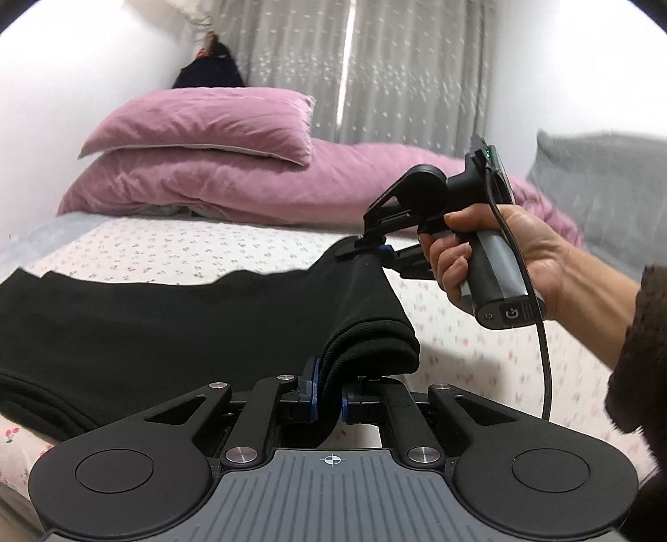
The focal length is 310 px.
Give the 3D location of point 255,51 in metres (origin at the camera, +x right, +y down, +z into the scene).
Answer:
(-0.677, -2.029, 2.019)

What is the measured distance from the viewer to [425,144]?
2.365 meters

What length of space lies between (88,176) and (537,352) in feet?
3.598

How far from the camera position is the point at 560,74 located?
4.197ft

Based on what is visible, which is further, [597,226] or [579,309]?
[597,226]

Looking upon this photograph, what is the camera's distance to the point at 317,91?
2.176m

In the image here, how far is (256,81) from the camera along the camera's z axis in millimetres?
2128

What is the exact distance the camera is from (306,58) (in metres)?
2.068

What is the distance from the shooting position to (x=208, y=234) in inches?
24.16

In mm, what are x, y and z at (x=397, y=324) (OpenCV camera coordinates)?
(22, 13, 112)

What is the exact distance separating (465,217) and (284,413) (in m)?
0.212

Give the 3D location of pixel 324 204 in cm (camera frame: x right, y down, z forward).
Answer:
(-2.5, -20.4, 72.6)

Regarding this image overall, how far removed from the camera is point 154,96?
67.6cm

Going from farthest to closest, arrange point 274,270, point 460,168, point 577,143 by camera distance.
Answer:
point 577,143 > point 460,168 > point 274,270

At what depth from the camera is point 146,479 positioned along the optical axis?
0.046 metres

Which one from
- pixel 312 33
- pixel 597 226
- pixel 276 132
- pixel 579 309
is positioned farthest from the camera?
pixel 312 33

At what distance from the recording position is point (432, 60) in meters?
2.061

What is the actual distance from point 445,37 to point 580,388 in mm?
2962

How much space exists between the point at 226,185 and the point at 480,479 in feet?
2.485

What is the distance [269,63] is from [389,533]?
2.863 meters

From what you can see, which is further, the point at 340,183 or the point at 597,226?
the point at 597,226

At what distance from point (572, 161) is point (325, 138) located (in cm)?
181.9

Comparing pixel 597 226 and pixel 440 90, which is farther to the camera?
pixel 440 90
